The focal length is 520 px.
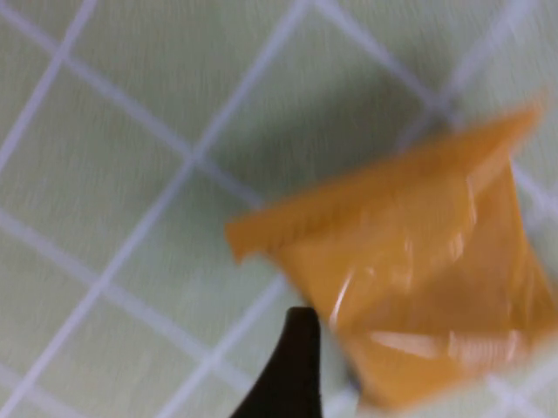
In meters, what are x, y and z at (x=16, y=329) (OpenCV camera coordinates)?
(-0.075, 0.033, 0.154)

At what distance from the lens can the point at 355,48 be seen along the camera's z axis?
0.389 ft

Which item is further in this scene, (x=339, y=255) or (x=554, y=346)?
(x=554, y=346)

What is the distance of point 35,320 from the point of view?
15.2 centimetres

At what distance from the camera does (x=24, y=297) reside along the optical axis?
0.15m

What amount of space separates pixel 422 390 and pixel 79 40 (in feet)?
0.37

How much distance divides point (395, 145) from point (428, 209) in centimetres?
2.4

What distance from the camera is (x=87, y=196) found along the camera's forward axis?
0.14 m

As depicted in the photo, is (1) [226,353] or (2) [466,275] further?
(1) [226,353]

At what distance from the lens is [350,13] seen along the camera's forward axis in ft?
0.38

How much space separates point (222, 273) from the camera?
0.466ft

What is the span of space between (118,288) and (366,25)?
9.4 centimetres

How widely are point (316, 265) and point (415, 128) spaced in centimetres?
4.2

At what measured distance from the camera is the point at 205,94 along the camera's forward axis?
12.5 cm

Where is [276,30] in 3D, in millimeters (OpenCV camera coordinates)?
(0, -42, 119)

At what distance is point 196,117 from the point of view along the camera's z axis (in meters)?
0.13

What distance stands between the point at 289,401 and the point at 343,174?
0.07 metres

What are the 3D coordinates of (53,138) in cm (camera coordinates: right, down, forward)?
(-5.5, -1.9, 13.1)

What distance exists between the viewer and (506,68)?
0.385ft

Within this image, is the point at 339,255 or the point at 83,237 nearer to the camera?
the point at 339,255

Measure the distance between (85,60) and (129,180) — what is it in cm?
3.0
